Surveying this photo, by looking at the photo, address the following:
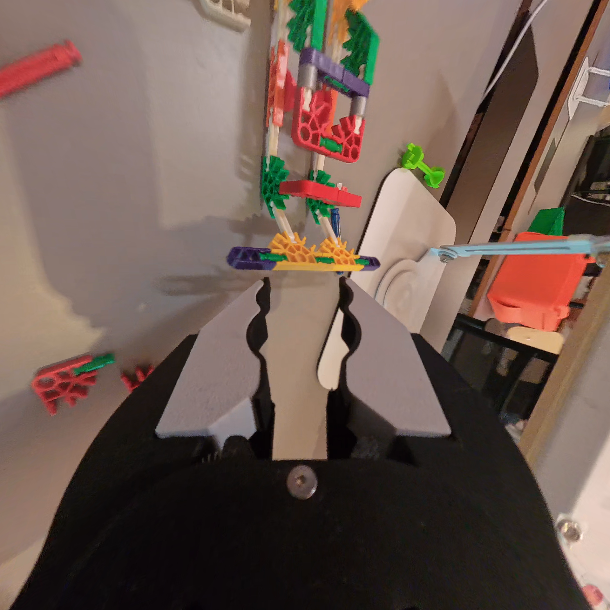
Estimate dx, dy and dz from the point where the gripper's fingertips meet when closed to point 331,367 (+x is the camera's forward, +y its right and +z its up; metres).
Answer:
(0.105, 0.026, -0.078)

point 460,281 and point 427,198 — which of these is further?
point 460,281

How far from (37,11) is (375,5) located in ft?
0.636

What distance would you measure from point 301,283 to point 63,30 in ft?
0.553

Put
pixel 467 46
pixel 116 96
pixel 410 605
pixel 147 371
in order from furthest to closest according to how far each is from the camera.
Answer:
pixel 467 46
pixel 147 371
pixel 116 96
pixel 410 605

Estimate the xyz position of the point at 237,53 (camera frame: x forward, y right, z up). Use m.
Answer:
(0.137, -0.036, 0.135)

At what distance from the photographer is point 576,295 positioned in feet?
9.765

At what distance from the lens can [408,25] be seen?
197 mm

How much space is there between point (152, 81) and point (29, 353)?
14.2cm

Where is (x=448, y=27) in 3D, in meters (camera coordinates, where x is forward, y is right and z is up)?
(0.222, 0.124, 0.240)

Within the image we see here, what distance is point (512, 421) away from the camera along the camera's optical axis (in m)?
0.881

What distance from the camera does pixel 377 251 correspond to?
0.248m

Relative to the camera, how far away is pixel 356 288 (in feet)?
0.398

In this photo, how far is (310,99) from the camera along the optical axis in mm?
127

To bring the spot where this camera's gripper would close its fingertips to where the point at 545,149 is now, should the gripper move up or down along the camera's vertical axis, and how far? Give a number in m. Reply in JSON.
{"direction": "up", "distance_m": 0.771}

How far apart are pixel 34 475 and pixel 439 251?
36.9 cm

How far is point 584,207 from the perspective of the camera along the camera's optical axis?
6.320 ft

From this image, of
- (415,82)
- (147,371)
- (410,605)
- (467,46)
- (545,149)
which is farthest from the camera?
(545,149)

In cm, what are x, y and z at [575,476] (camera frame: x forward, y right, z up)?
(12.9, 13.6, -8.6)

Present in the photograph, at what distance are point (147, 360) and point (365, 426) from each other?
0.463 feet

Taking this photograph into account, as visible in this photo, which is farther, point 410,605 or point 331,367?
point 331,367

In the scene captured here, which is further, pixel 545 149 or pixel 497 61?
pixel 545 149

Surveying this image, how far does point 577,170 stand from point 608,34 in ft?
2.226

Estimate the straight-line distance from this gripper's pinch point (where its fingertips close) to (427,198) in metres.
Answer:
0.200

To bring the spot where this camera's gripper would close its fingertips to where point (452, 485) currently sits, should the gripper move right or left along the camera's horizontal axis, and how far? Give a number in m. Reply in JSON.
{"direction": "right", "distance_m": 0.030}

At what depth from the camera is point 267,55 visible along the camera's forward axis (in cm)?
14.6

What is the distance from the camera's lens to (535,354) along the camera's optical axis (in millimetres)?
904
